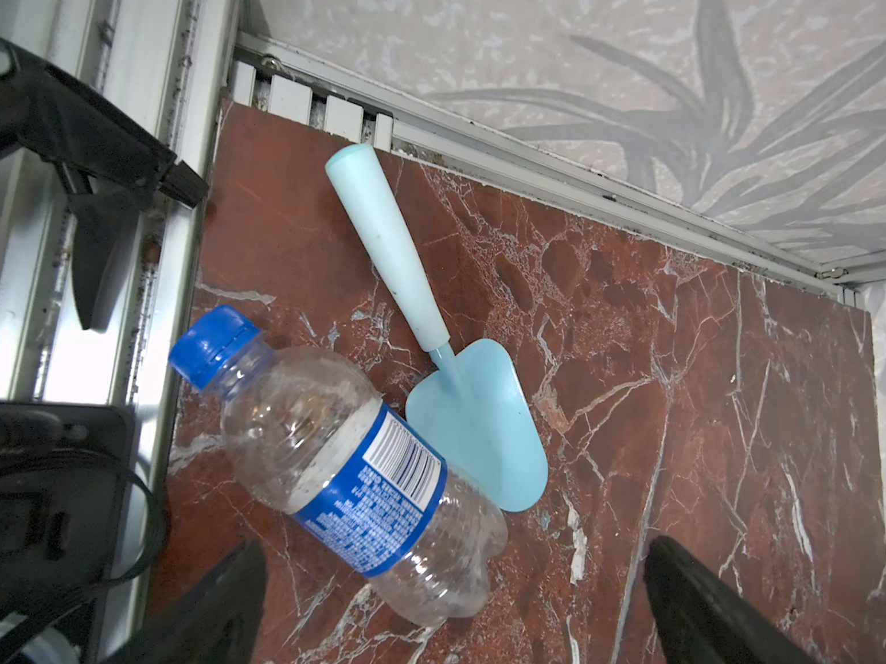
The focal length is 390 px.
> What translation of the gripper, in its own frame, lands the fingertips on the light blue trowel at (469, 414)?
right 1.1 cm, down 5.1 cm, forward 12.1 cm
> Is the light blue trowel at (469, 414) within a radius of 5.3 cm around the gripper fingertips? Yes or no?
no
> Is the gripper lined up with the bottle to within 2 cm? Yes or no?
no
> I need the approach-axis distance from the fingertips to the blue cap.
approximately 6.8 cm
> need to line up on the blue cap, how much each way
left 8.3 cm, up 2.6 cm
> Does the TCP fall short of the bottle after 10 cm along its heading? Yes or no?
no
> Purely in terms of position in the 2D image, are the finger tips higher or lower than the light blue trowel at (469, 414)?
lower
